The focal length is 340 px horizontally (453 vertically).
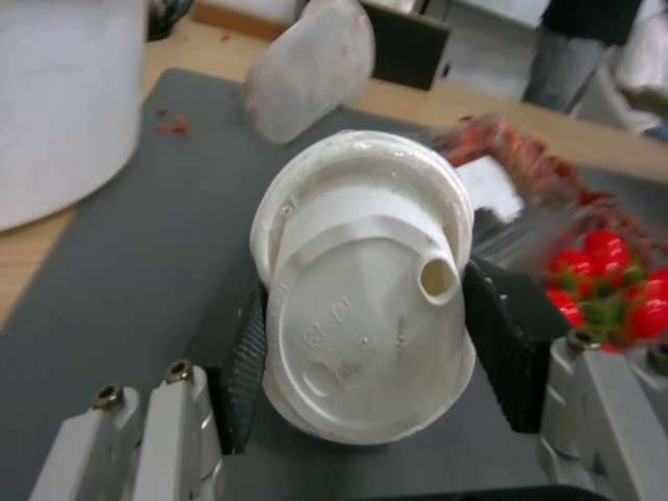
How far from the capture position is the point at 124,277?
172 mm

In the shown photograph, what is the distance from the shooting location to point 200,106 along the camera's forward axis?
1.047 ft

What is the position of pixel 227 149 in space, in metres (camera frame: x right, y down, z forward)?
(-0.088, -0.065, 0.280)

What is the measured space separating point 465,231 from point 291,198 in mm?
60

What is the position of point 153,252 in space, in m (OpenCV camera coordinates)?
(-0.100, 0.000, 0.187)

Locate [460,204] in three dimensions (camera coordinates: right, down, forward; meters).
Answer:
(0.043, -0.012, 0.113)

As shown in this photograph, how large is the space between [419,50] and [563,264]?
37.9 cm

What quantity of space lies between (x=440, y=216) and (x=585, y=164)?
0.50m

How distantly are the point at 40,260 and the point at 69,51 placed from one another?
8.0 centimetres

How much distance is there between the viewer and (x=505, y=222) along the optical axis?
0.27m

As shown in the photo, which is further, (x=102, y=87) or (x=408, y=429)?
(x=102, y=87)

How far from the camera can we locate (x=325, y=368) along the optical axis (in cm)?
11.1

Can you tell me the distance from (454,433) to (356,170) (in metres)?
0.11

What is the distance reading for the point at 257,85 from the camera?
0.28m

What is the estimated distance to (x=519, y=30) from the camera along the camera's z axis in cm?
238.2

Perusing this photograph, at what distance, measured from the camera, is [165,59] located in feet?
1.26

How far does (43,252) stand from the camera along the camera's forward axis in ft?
0.56

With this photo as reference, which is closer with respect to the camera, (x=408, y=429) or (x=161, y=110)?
(x=408, y=429)

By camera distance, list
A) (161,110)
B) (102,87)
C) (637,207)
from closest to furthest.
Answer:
(102,87) < (161,110) < (637,207)

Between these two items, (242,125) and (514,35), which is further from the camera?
(514,35)

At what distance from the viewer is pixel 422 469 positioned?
0.468ft

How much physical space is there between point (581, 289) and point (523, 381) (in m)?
0.19

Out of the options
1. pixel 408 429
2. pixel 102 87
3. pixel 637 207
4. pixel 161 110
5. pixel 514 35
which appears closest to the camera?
pixel 408 429
